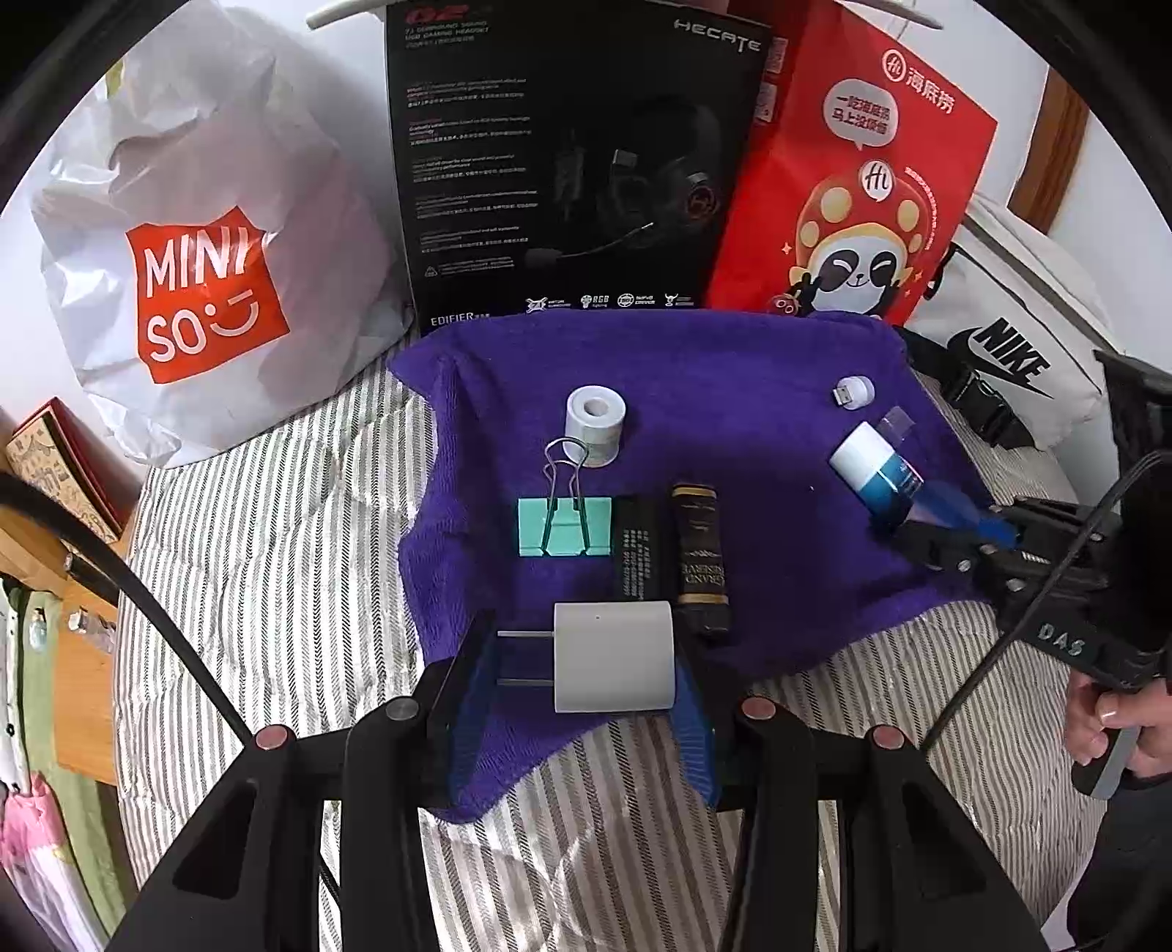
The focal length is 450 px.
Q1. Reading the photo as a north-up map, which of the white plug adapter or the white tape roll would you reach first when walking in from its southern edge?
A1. the white plug adapter

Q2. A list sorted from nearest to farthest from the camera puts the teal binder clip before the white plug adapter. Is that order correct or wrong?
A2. wrong

